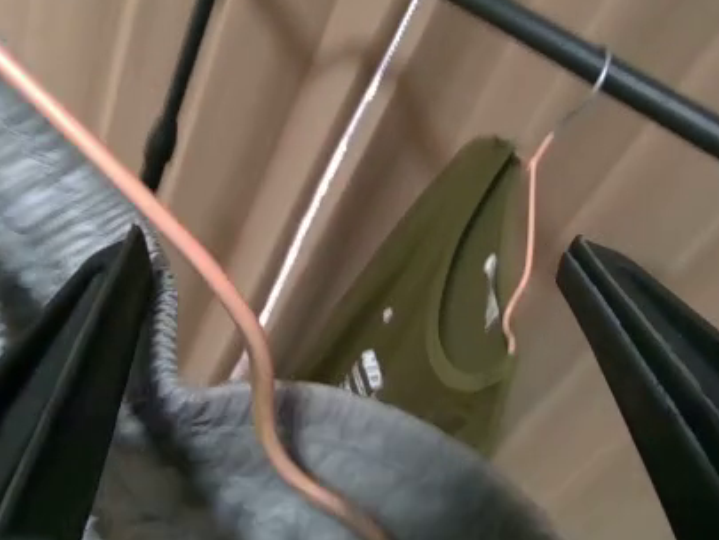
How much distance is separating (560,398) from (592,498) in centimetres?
12.5

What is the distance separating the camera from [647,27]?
0.45 meters

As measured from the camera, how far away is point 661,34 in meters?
0.45

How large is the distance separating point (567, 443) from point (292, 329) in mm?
390

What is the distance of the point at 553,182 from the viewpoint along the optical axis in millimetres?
533

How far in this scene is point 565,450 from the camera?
637mm

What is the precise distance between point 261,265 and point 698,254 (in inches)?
21.45

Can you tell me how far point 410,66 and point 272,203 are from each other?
27.2 cm

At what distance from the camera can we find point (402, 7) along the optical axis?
23.00 inches

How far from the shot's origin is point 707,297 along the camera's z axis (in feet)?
1.68

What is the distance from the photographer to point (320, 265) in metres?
0.76

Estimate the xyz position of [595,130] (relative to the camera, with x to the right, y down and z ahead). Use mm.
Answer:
(197, -116, 497)

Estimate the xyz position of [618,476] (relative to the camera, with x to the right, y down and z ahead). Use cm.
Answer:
(27.1, 21.7, 61.5)

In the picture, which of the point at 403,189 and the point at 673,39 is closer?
the point at 673,39

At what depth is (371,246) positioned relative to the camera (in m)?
0.72

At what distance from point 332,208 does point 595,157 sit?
0.32 metres

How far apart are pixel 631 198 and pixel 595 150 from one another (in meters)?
0.05

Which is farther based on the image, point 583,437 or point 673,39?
point 583,437

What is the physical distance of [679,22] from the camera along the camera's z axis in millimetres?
440

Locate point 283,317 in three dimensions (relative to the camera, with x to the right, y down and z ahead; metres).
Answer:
(-0.111, 0.068, 0.824)

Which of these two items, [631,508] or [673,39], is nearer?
[673,39]
